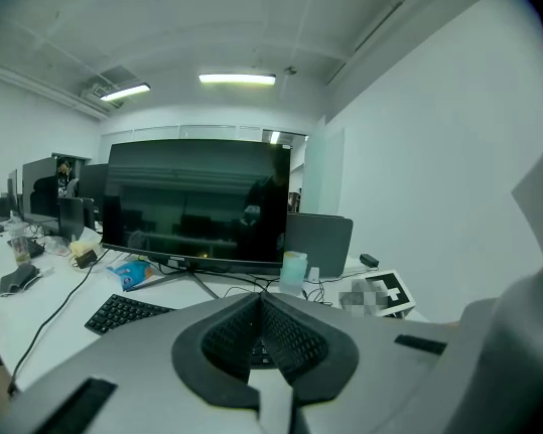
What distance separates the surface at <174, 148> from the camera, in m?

Looks like 0.483 m.

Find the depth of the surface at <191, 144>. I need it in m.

Roughly 0.492 m.

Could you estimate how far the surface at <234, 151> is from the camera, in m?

That's 0.515 m.

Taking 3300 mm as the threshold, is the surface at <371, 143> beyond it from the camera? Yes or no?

no

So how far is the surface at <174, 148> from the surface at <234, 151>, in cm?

Somewhere around 23.2 cm.

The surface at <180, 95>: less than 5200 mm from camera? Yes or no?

yes

